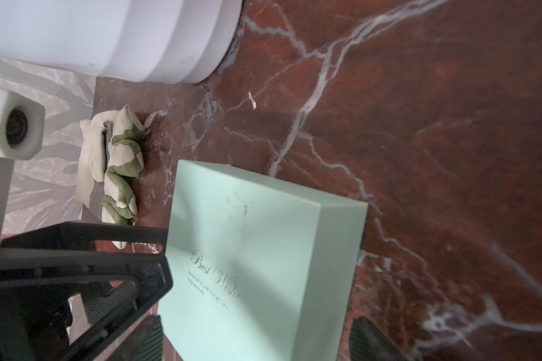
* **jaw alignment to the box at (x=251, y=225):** 1 millimeter left; 27 millimeters up.
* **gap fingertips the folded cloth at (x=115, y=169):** 264 millimeters.
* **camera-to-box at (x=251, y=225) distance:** 101 millimeters.
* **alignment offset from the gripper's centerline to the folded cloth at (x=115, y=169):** You'd move 159 millimeters left and 38 millimeters down.
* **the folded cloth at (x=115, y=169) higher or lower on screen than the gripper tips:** Higher.
